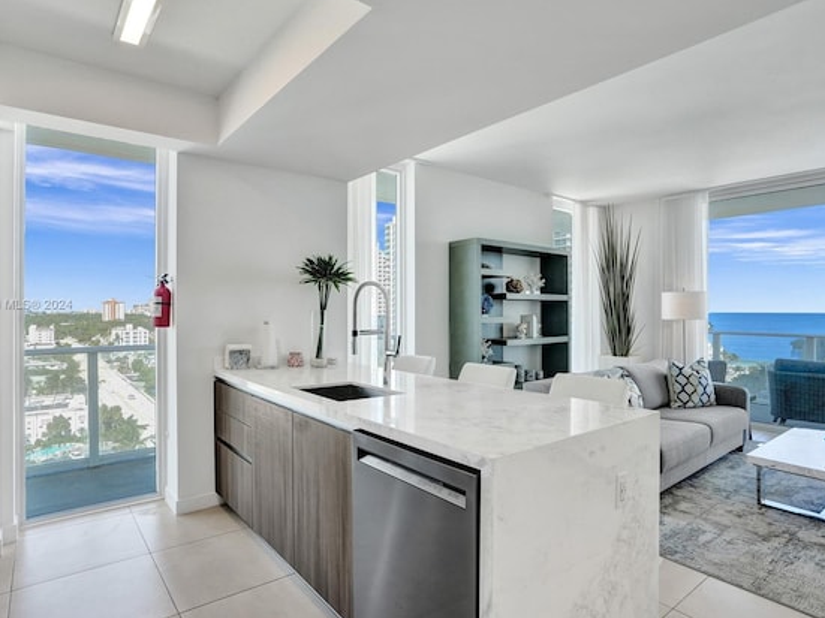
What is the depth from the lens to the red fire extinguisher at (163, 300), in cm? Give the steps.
Edges: (162, 274), (162, 328)
Physical span parallel to the image plane ≈ 34.5 cm
Span in the image = 328 − 274 = 54 px
Focal length ≈ 480 px
Distance = focal length × physical span ÷ span in the image = 480 × 34.5 ÷ 54 = 306.7 cm
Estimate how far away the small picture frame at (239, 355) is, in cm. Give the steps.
Edges: (223, 356), (251, 356)
Physical span parallel to the image plane ≈ 18.7 cm
Span in the image = 251 − 223 = 28 px
Distance = focal length × physical span ÷ span in the image = 480 × 18.7 ÷ 28 = 320.6 cm
